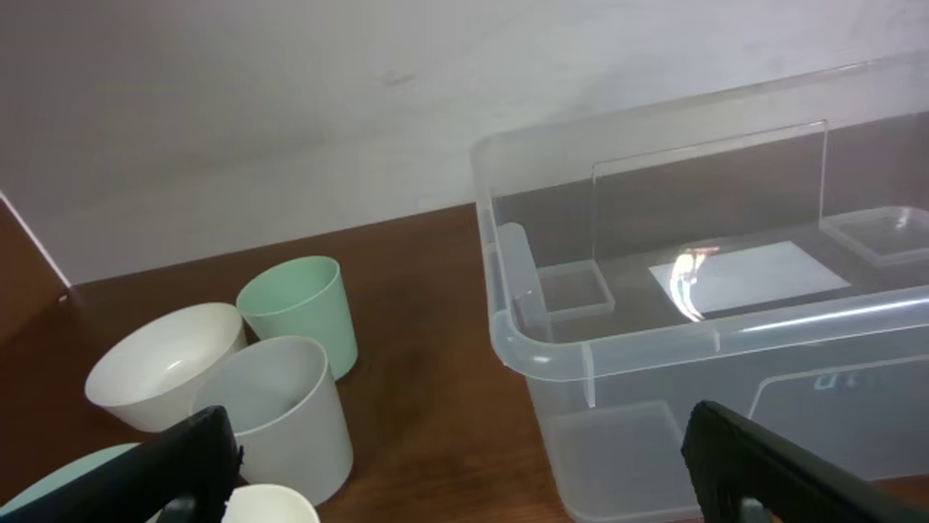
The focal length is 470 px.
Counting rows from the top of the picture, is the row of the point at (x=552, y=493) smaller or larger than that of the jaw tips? larger
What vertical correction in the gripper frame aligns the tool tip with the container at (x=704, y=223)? down by 8.1 centimetres
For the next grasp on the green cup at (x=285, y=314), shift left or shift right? left
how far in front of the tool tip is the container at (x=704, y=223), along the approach ~32.2 centimetres
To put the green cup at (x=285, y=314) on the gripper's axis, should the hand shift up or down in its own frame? down
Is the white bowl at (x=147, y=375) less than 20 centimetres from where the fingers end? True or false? false
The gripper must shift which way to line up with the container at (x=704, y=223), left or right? right
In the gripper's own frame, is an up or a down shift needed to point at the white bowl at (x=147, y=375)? down
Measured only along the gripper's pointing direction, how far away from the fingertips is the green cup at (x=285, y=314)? ~19.6 centimetres
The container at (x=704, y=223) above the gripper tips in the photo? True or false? true
